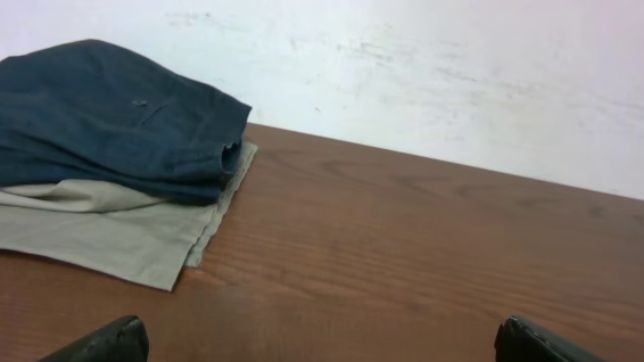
[request] how far are the fingertips from the dark fabric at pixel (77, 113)? [mm] Roughly is fine. Leave out the unit.
[reply] 341
